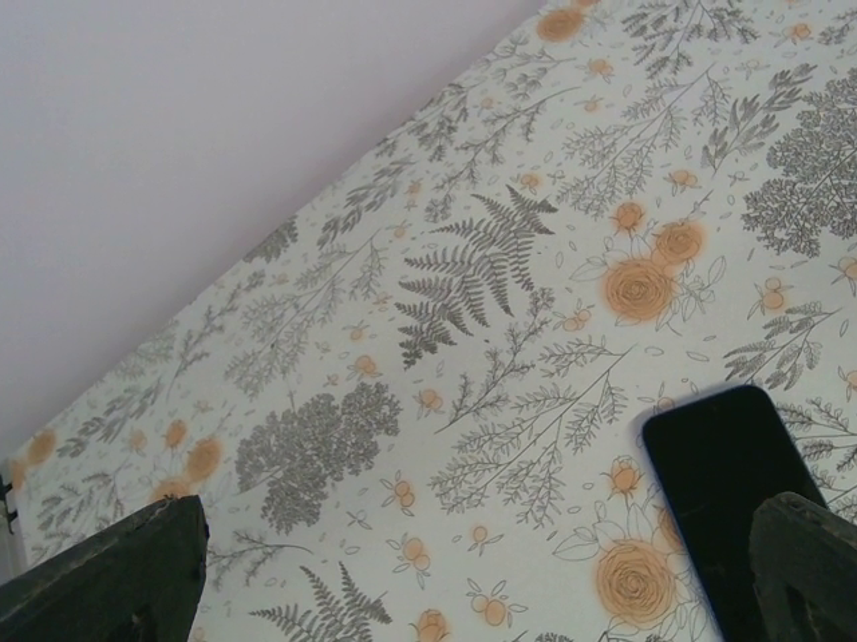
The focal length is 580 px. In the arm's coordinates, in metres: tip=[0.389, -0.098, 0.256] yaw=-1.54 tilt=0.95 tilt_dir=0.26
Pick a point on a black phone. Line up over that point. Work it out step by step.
Black phone: at (725, 458)
Spot straight below the gripper: (625, 591)
Offset right in the picture ≈ 0.060 m
Offset up in the picture ≈ 0.062 m
Picture right, in the arm's axes = (cos(yaw), sin(yaw)) = (cos(-1.54), sin(-1.54)) = (0.031, -1.000)
Picture up, in the arm's axes = (-sin(yaw), cos(yaw)) = (1.000, 0.031)
Move = offset right × picture right + offset up × picture up = 0.060 × (0.031, -1.000) + 0.062 × (1.000, 0.031) = (0.064, -0.058) m
New position = tip + move = (0.389, -0.098) + (0.064, -0.058) = (0.453, -0.156) m
Length of the move = √(0.064² + (-0.058)²) = 0.086 m
Lined up before moving (within 0.02 m)? 0.086 ≥ 0.02, so no
